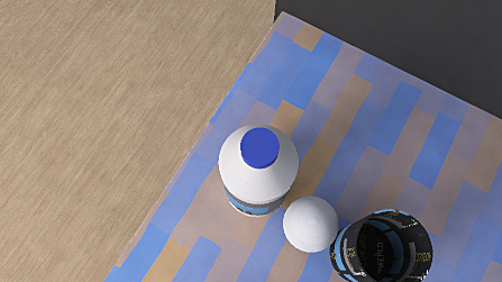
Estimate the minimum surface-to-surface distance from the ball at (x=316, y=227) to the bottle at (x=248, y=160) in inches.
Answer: about 0.3 inches
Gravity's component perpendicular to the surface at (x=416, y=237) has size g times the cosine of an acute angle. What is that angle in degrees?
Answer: about 90 degrees
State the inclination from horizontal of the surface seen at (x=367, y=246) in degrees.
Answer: about 0 degrees
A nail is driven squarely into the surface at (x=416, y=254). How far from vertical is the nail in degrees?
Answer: about 90 degrees
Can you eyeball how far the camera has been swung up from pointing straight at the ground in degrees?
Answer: about 18 degrees
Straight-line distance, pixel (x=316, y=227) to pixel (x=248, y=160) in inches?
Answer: about 4.8 inches
